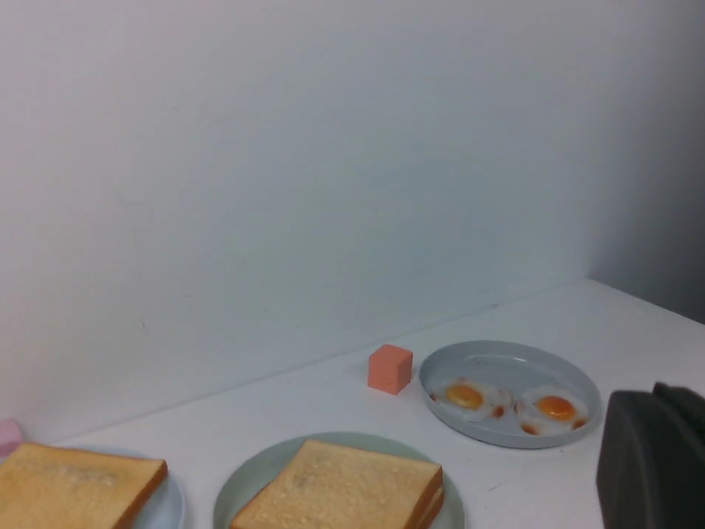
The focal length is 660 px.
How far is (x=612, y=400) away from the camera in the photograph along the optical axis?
110 millimetres

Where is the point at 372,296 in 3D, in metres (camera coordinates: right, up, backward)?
(0.023, -0.037, -0.761)

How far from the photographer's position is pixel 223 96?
579mm

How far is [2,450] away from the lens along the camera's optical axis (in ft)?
1.757

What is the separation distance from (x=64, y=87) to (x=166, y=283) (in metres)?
0.185

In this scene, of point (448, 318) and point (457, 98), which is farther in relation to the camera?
point (448, 318)

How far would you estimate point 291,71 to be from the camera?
1.987 feet

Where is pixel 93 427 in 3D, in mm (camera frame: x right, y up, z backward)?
(-232, -148, -614)

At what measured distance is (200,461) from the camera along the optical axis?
0.576 m

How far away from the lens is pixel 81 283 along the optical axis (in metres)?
0.566

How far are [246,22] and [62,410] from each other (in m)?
0.367

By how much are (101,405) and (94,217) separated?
17.6 cm

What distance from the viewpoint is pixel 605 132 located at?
906 millimetres

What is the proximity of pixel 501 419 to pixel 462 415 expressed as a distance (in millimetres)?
40

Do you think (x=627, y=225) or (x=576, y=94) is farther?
(x=627, y=225)

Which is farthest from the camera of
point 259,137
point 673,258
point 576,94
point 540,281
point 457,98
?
point 673,258

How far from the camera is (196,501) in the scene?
0.528m

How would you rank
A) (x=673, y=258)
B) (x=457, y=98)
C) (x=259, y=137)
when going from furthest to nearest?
(x=673, y=258) > (x=457, y=98) > (x=259, y=137)

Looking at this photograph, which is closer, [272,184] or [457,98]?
[272,184]

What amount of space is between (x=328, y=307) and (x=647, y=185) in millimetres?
595

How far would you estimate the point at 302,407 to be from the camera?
0.658 meters

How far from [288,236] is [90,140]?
205mm

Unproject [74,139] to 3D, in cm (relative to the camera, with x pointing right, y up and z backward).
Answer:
(-21.2, 9.5, -52.5)
